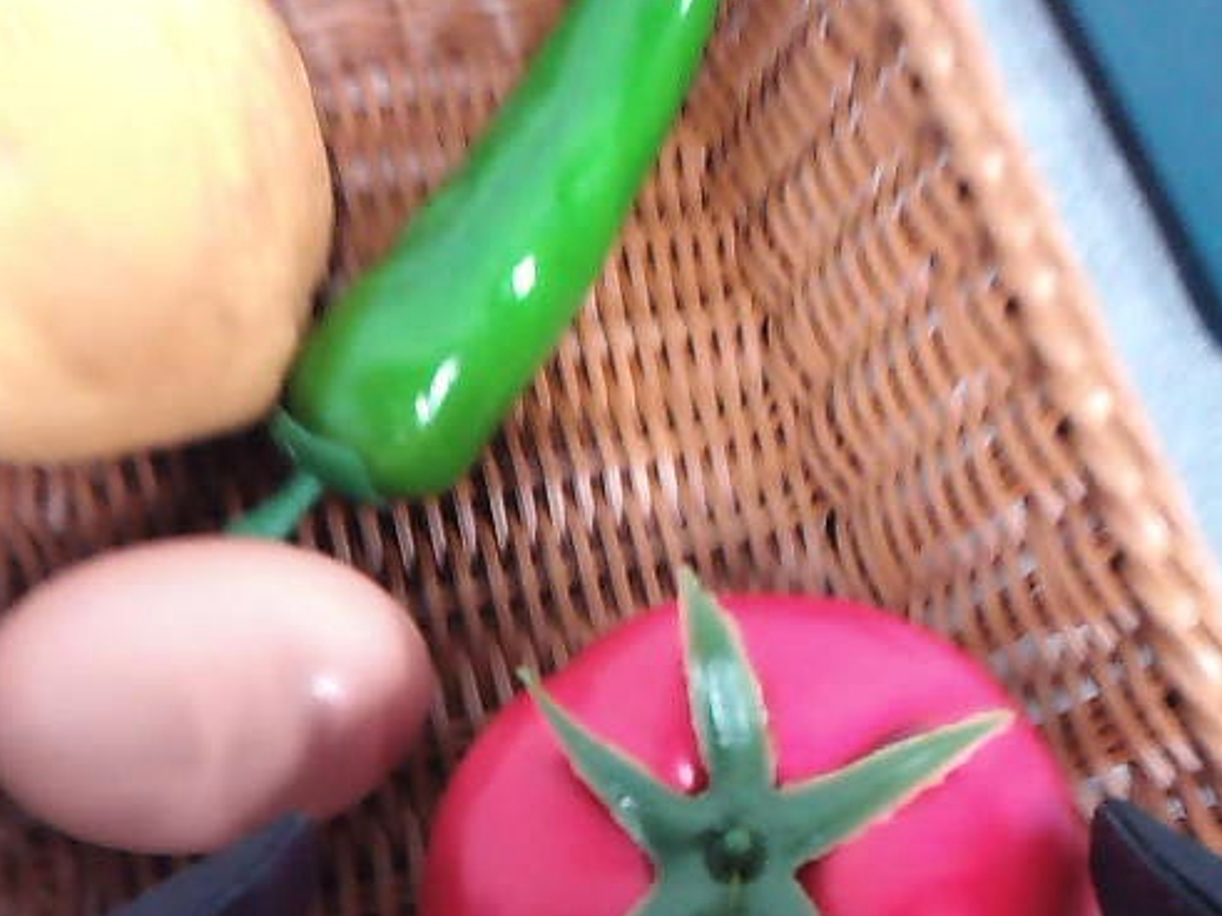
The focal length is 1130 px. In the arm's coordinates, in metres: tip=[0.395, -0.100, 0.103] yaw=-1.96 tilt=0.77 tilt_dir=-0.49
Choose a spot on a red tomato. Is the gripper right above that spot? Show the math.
Red tomato: at (956, 902)
Where the gripper would land: (717, 837)
Error right in the picture ≈ 0.026 m
Error up in the picture ≈ -0.007 m
Picture right, in the arm's axes = (cos(yaw), sin(yaw)) = (cos(-1.96), sin(-1.96)) = (-0.379, -0.925)
Picture up, in the arm's axes = (-sin(yaw), cos(yaw)) = (0.925, -0.379)
Move = error right · picture right + error up · picture up = 0.026 · (-0.379, -0.925) + (-0.007) · (0.925, -0.379) = (-0.016, -0.021) m
New position = tip + move = (0.395, -0.100) + (-0.016, -0.021) = (0.379, -0.121) m
Length of the move = √((-0.016)² + (-0.021)²) = 0.026 m
Lined up (within 0.02 m)? 0.026 ≥ 0.02, so no
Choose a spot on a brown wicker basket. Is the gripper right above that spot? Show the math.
Brown wicker basket: at (834, 379)
Where the gripper would land: (717, 837)
Error right in the picture ≈ 0.027 m
Error up in the picture ≈ 0.091 m
Picture right, in the arm's axes = (cos(yaw), sin(yaw)) = (cos(-1.96), sin(-1.96)) = (-0.379, -0.925)
Picture up, in the arm's axes = (-sin(yaw), cos(yaw)) = (0.925, -0.379)
Move = error right · picture right + error up · picture up = 0.027 · (-0.379, -0.925) + 0.091 · (0.925, -0.379) = (0.074, -0.059) m
New position = tip + move = (0.395, -0.100) + (0.074, -0.059) = (0.469, -0.159) m
Length of the move = √(0.074² + (-0.059)²) = 0.095 m
Lined up (within 0.02 m)? 0.095 ≥ 0.02, so no
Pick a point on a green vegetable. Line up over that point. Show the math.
Green vegetable: at (416, 364)
Where the gripper would land: (717, 837)
Error right in the picture ≈ -0.044 m
Error up in the picture ≈ 0.078 m
Picture right, in the arm's axes = (cos(yaw), sin(yaw)) = (cos(-1.96), sin(-1.96)) = (-0.379, -0.925)
Picture up, in the arm's axes = (-sin(yaw), cos(yaw)) = (0.925, -0.379)
Move = error right · picture right + error up · picture up = -0.044 · (-0.379, -0.925) + 0.078 · (0.925, -0.379) = (0.089, 0.011) m
New position = tip + move = (0.395, -0.100) + (0.089, 0.011) = (0.484, -0.089) m
Length of the move = √(0.089² + 0.011²) = 0.090 m
Lined up before moving (within 0.02 m)? 0.090 ≥ 0.02, so no
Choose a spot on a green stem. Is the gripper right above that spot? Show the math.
Green stem: at (277, 516)
Where the gripper would land: (717, 837)
Error right in the picture ≈ -0.064 m
Error up in the picture ≈ 0.057 m
Picture right, in the arm's axes = (cos(yaw), sin(yaw)) = (cos(-1.96), sin(-1.96)) = (-0.379, -0.925)
Picture up, in the arm's axes = (-sin(yaw), cos(yaw)) = (0.925, -0.379)
Move = error right · picture right + error up · picture up = -0.064 · (-0.379, -0.925) + 0.057 · (0.925, -0.379) = (0.077, 0.038) m
New position = tip + move = (0.395, -0.100) + (0.077, 0.038) = (0.472, -0.062) m
Length of the move = √(0.077² + 0.038²) = 0.086 m
Lined up (within 0.02 m)? 0.086 ≥ 0.02, so no
